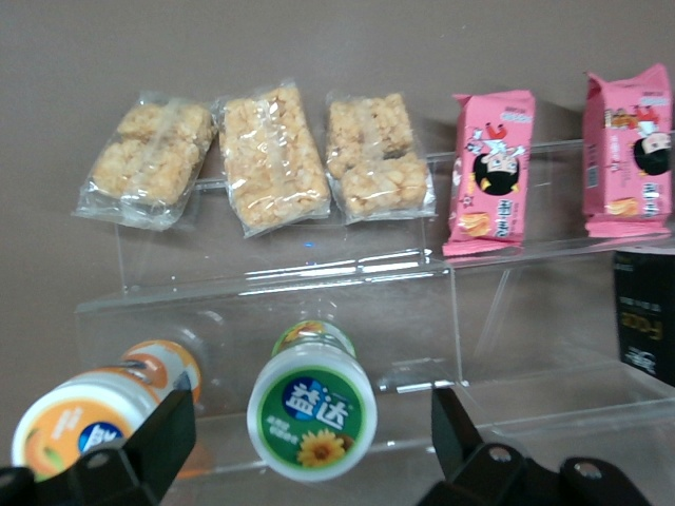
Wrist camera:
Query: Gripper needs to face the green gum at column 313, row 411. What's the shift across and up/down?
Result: Left: 0.1 in / down: 0.6 in
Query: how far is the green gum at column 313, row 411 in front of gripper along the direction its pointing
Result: ~0.5 in
